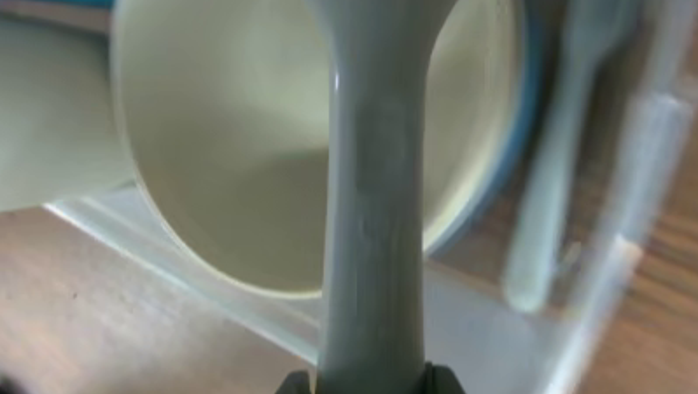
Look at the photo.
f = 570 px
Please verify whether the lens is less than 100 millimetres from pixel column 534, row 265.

no

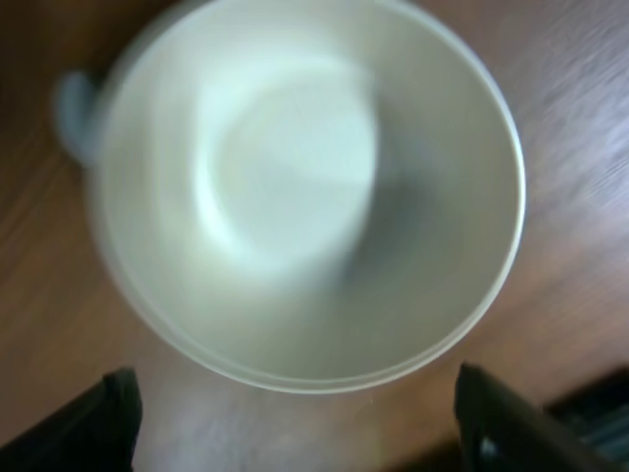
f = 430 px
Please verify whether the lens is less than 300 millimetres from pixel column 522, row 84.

yes

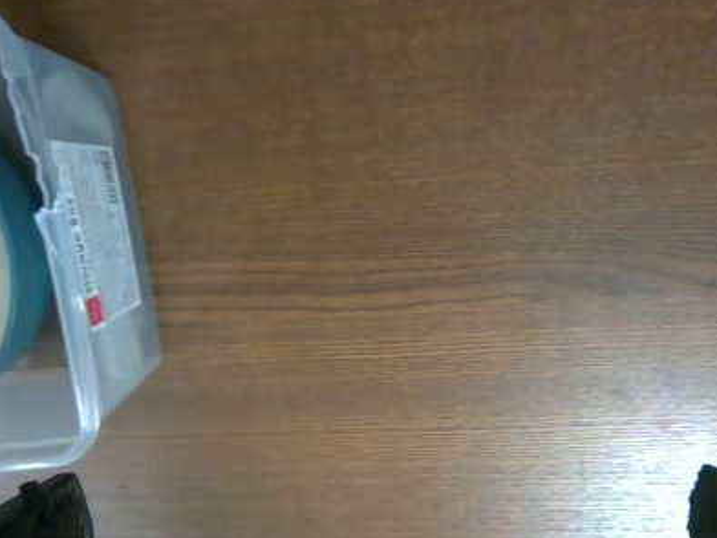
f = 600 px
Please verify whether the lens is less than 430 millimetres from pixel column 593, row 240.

yes

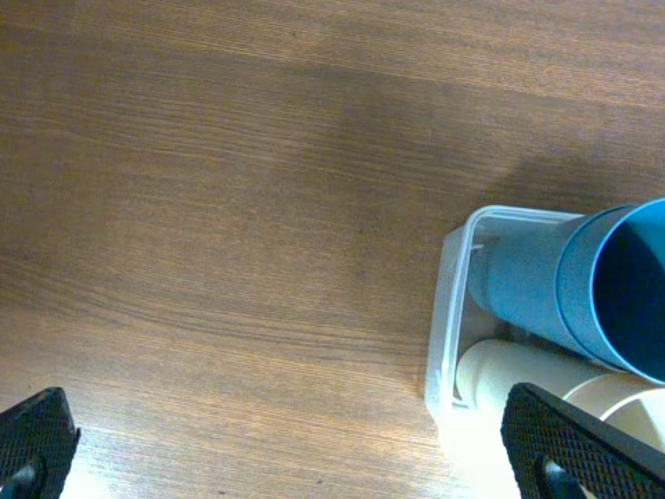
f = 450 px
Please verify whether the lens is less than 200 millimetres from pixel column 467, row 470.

no

